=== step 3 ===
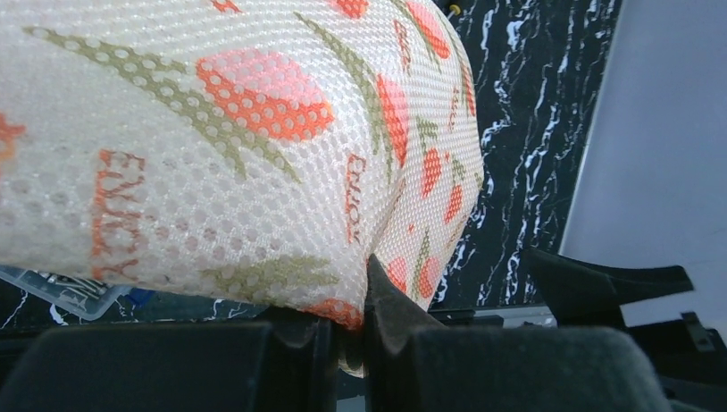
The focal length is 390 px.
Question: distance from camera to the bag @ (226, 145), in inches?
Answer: Approximately 2.9 in

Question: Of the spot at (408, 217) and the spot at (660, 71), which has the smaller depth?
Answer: The spot at (408, 217)

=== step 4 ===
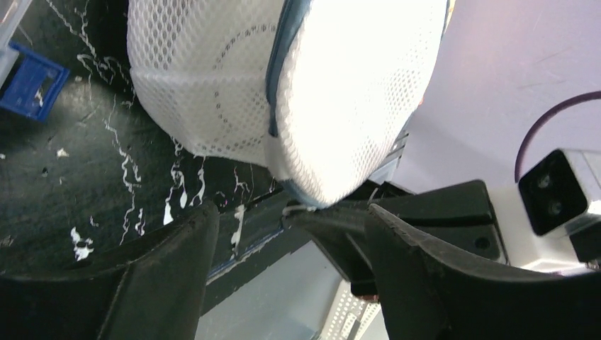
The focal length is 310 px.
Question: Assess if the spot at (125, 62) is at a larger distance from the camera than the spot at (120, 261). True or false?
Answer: True

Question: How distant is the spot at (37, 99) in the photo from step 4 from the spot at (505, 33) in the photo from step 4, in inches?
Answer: Approximately 26.3 in

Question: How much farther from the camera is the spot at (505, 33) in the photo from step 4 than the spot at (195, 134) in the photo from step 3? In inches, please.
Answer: 18.3 in

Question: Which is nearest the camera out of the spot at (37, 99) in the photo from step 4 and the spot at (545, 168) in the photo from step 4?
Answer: The spot at (37, 99) in the photo from step 4

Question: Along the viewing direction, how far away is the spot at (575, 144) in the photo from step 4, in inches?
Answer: Approximately 20.5 in

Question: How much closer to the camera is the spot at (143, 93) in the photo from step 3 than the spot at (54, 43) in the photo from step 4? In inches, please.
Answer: 3.2 in

